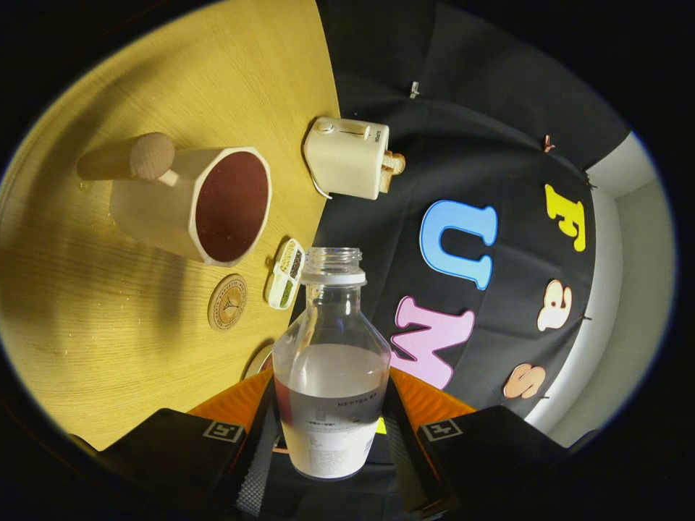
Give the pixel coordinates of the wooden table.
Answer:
(104, 318)

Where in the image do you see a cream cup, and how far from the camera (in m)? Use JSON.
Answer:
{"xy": [195, 202], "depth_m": 0.079}

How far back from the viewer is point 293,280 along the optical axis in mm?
480

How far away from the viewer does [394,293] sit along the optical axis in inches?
29.72

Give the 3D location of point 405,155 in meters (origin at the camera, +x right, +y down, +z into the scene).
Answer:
(0.233, -0.473, 0.834)

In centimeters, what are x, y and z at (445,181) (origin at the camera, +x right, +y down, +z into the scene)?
(37.8, -35.0, 81.2)

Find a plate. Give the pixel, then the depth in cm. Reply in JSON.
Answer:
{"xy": [256, 359], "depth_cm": 37.4}

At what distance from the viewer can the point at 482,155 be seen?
2.720 feet

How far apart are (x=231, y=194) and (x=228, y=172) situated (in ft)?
0.062

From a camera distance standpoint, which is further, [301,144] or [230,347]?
[301,144]

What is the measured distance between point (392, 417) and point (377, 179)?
1.552ft

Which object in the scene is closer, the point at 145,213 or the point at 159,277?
the point at 145,213

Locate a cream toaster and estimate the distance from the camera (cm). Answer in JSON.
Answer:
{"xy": [348, 158], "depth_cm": 41.0}

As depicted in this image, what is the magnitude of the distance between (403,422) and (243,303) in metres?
0.293

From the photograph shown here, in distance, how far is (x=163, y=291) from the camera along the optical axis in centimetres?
16.9

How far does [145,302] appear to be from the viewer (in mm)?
146

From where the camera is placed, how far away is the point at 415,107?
839mm

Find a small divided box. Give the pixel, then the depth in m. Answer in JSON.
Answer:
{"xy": [286, 273], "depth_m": 0.440}

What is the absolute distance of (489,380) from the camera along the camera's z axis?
0.697 meters

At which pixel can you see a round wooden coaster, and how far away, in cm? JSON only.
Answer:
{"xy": [226, 302], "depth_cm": 26.9}

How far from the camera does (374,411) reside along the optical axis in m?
0.099

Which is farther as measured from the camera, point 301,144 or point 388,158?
point 388,158

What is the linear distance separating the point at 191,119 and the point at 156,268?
15.8 cm
